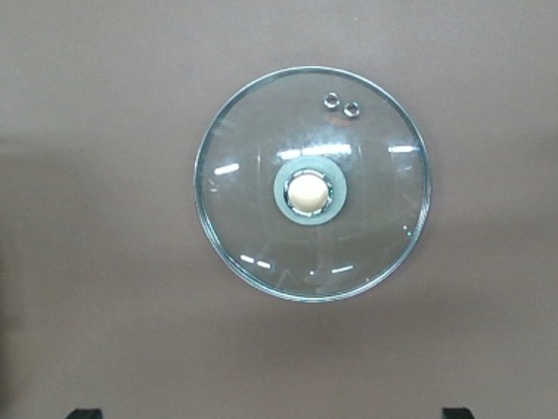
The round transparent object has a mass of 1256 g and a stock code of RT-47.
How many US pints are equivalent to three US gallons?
Three US gallons are equivalent to 24 US pints.

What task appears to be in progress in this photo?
A gripper appears to be positioned over a glass lid, possibly in order to pick it up, although the exact task cannot be confirmed.

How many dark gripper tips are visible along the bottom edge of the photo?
Two dark gripper tips are visible along the bottom edge.

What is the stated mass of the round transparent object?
The stated mass of the round transparent object is 1256 g.

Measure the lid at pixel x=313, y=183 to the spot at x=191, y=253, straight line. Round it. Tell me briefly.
About 16 centimeters apart.

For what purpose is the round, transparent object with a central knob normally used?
It is normally used to cover a pot or pan during cooking.

